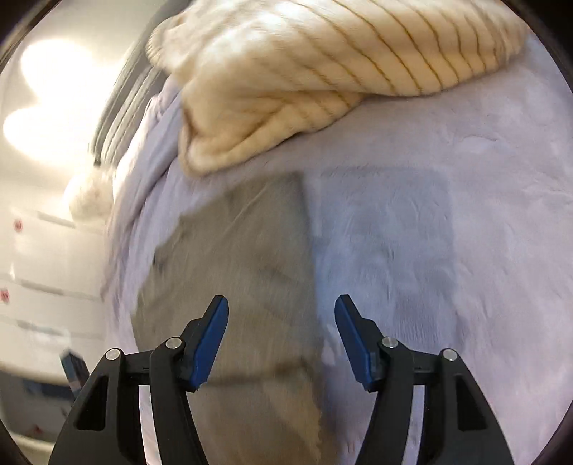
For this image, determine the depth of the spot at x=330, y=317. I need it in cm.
14.5 centimetres.
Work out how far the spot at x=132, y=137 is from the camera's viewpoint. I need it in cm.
122.6 centimetres.
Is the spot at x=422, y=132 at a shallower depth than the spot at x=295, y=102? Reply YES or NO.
YES.
